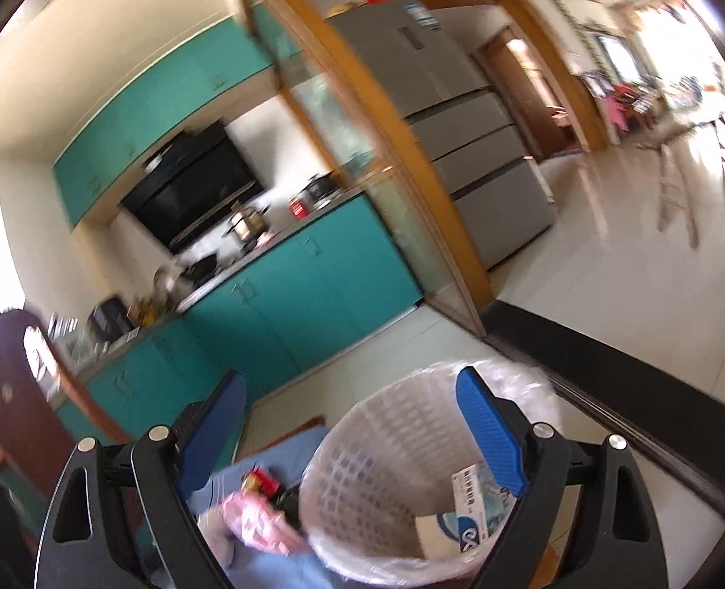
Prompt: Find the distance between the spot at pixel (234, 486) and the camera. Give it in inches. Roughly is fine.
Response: The spot at pixel (234, 486) sits about 16 in away.

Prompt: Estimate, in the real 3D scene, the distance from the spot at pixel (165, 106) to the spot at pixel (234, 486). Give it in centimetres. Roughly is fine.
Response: 203 cm

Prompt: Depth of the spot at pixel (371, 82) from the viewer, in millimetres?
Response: I'd say 1026 mm.

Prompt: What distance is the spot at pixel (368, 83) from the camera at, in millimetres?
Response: That's 1024 mm.

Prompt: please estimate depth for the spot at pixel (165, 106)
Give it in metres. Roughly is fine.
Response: Looks like 1.26 m.

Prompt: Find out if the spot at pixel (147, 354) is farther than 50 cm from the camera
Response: yep

